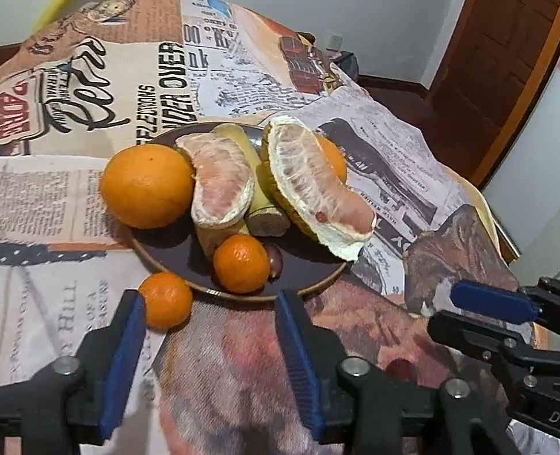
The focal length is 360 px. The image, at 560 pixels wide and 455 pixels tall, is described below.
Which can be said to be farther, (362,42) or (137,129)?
(362,42)

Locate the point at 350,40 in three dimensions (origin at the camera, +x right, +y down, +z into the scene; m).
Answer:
(0.440, -1.041, 1.790)

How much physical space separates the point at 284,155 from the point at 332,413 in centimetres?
19.8

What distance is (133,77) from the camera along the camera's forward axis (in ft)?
1.438

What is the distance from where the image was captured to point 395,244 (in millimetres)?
305

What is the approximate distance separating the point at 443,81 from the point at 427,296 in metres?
2.303

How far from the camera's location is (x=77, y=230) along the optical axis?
0.223m

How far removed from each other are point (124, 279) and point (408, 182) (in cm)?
34.2

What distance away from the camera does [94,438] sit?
0.059m

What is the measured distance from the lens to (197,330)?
0.205m

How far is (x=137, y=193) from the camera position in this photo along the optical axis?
0.671 ft

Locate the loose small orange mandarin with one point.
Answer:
(166,300)

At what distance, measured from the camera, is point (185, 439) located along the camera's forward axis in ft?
0.512

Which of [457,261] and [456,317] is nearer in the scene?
[456,317]

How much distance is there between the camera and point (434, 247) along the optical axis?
33.1 centimetres

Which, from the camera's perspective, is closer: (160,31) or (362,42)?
(160,31)

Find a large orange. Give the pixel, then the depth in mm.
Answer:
(149,185), 207 mm

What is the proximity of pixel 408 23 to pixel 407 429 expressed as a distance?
231.8cm

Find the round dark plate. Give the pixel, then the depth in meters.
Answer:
[304, 276], 0.250 meters

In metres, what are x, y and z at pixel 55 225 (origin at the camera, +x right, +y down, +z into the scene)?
(-0.161, 0.000, 0.219)
